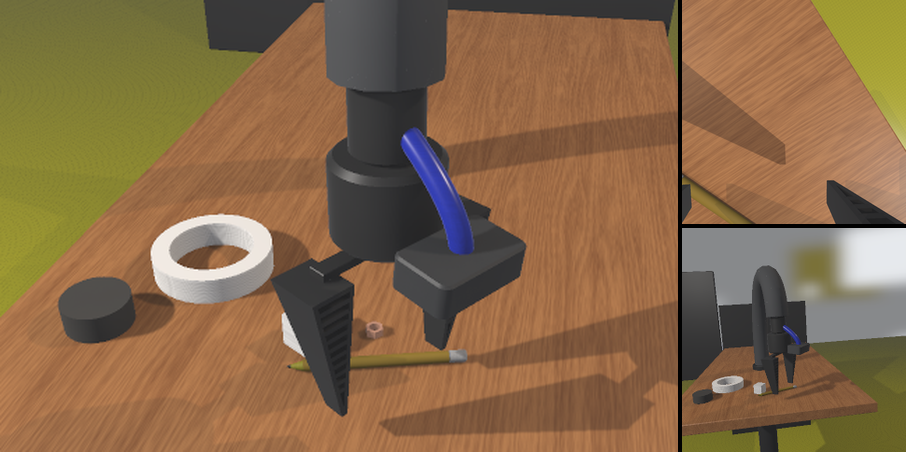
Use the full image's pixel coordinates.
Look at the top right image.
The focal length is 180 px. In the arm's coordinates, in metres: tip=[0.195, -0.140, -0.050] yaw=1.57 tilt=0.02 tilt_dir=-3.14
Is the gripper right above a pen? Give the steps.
Pen: pixel (705, 197)
Spot straight below the gripper: (761, 177)
Gap right in the picture ≈ -0.044 m
Gap up in the picture ≈ -0.011 m
Picture right, in the arm's axes = (cos(yaw), sin(yaw)) = (cos(1.57), sin(1.57)) = (0.001, 1.000)
Picture up, in the arm's axes = (-sin(yaw), cos(yaw)) = (-1.000, 0.001)
Move = gap right * picture right + gap up * picture up = -0.044 * (0.001, 1.000) + (-0.011) * (-1.000, 0.001) = (0.011, -0.044) m
New position = tip + move = (0.195, -0.140) + (0.011, -0.044) = (0.206, -0.184) m
Length of the move = sqrt(0.011^2 + (-0.044)^2) = 0.045 m
Lined up (within 0.02 m)? 0.045 >= 0.02, so no
